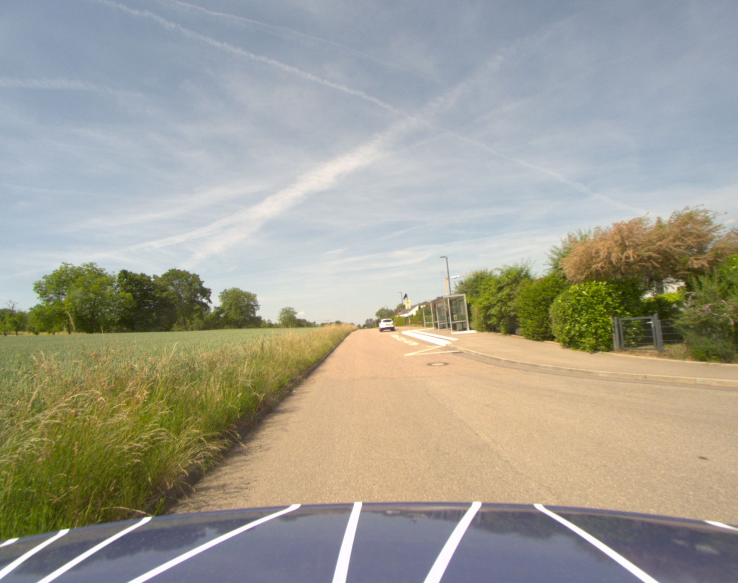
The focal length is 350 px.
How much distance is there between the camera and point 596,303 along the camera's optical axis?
11.7 meters

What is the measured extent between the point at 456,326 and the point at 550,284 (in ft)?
39.7

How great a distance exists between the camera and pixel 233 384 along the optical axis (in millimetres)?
5490

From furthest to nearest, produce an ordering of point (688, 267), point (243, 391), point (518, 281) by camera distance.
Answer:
point (518, 281) > point (688, 267) > point (243, 391)

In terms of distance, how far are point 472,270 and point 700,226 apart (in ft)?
52.2

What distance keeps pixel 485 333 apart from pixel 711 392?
14605 millimetres

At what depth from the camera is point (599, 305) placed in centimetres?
1159

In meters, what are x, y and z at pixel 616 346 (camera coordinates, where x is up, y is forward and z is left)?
(-1.81, 11.31, -7.83)

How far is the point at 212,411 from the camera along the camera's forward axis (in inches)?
160

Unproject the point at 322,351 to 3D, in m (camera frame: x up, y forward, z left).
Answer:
(-2.79, 15.77, 2.18)

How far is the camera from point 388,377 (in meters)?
10.5

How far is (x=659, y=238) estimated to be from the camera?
1061 centimetres

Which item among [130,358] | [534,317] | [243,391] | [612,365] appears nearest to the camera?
[243,391]

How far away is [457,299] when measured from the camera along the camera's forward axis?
2736cm

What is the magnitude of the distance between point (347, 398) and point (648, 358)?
9168 mm

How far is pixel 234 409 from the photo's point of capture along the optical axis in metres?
4.32

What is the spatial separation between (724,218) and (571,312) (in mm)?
5055

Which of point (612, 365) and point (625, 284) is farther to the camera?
point (625, 284)

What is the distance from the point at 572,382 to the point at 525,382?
1.10 meters

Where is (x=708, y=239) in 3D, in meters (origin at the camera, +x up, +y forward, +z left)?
(1.49, 11.04, -10.09)

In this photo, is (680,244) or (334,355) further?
(334,355)

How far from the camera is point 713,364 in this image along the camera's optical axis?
9.26m

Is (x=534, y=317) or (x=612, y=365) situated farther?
(x=534, y=317)
